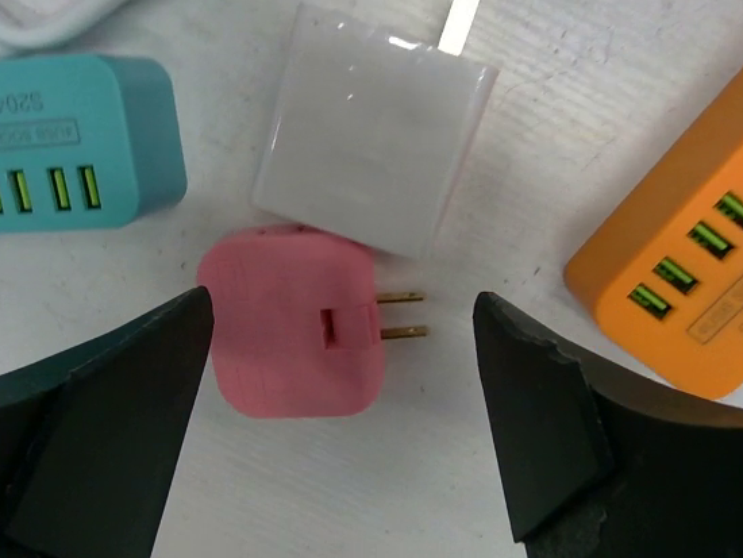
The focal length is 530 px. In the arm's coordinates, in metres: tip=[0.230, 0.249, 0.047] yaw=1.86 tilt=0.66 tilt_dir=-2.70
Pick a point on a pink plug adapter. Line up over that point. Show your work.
Pink plug adapter: at (296, 349)
Going straight down, the gripper lands at: (350, 286)
Gap right in the image: about -0.017 m
Gap up in the image: about -0.023 m
Image right, in the arm's axes = (cos(yaw), sin(yaw)) = (cos(1.86), sin(1.86)) = (-0.285, 0.958)
Image up, in the arm's axes = (-sin(yaw), cos(yaw)) = (-0.958, -0.285)
Move = gap right * image right + gap up * image up = -0.017 * (-0.285, 0.958) + (-0.023) * (-0.958, -0.285) = (0.027, -0.010) m
Target = tip + move = (0.230, 0.249) + (0.027, -0.010) = (0.257, 0.239) m
Distance to move = sqrt(0.027^2 + (-0.010)^2) = 0.029 m
Lined up before the move (within 0.02 m)? 0.029 >= 0.02, so no
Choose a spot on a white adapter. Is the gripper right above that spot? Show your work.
White adapter: at (380, 110)
Going straight down, the gripper lands at: (350, 286)
Gap right in the image: about 0.011 m
Gap up in the image: about 0.053 m
Image right, in the arm's axes = (cos(yaw), sin(yaw)) = (cos(1.86), sin(1.86)) = (-0.285, 0.958)
Image up, in the arm's axes = (-sin(yaw), cos(yaw)) = (-0.958, -0.285)
Move = gap right * image right + gap up * image up = 0.011 * (-0.285, 0.958) + 0.053 * (-0.958, -0.285) = (-0.054, -0.005) m
Target = tip + move = (0.230, 0.249) + (-0.054, -0.005) = (0.176, 0.244) m
Distance to move = sqrt((-0.054)^2 + (-0.005)^2) = 0.054 m
Lined up (within 0.02 m)? 0.054 >= 0.02, so no
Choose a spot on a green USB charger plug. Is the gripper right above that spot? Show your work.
Green USB charger plug: at (56, 142)
Going straight down, the gripper lands at: (350, 286)
Gap right in the image: about -0.081 m
Gap up in the image: about 0.044 m
Image right, in the arm's axes = (cos(yaw), sin(yaw)) = (cos(1.86), sin(1.86)) = (-0.285, 0.958)
Image up, in the arm's axes = (-sin(yaw), cos(yaw)) = (-0.958, -0.285)
Move = gap right * image right + gap up * image up = -0.081 * (-0.285, 0.958) + 0.044 * (-0.958, -0.285) = (-0.019, -0.090) m
Target = tip + move = (0.230, 0.249) + (-0.019, -0.090) = (0.211, 0.159) m
Distance to move = sqrt((-0.019)^2 + (-0.090)^2) = 0.092 m
Lined up (within 0.02 m)? 0.092 >= 0.02, so no
